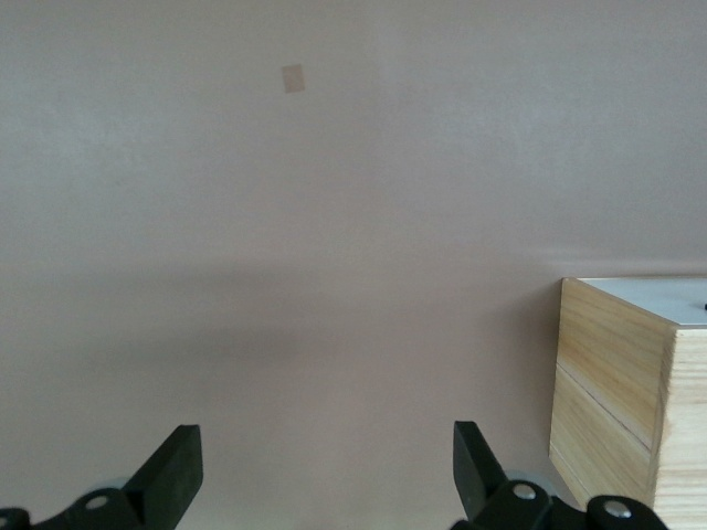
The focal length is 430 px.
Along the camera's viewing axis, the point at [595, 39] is four hundred eighty-four millimetres out.
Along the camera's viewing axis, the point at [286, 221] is five hundred thirty-three millimetres out.
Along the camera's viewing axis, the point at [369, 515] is six hundred fifteen millimetres out.
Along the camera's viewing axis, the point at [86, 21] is four hundred ninety-one millimetres out.
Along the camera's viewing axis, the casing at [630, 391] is three hundred ninety-three millimetres out.
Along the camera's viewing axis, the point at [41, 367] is five hundred seventy-eight millimetres out.
